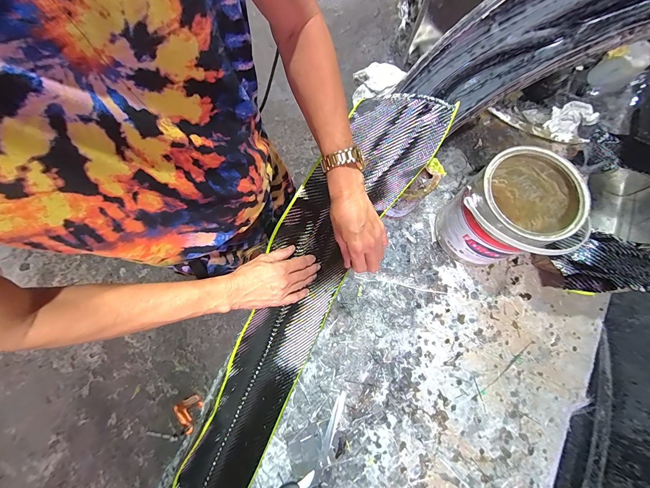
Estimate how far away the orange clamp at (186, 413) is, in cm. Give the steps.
Endpoints: (176, 403), (191, 432)
Real span ≈ 6.4 cm
Span in the image = √((191 - 176)² + (432 - 403)²) = 33 px
Focal length ≈ 280 px
Distance = focal length · real span / span in the image = 280 · 6.4 / 33 = 54.3 cm
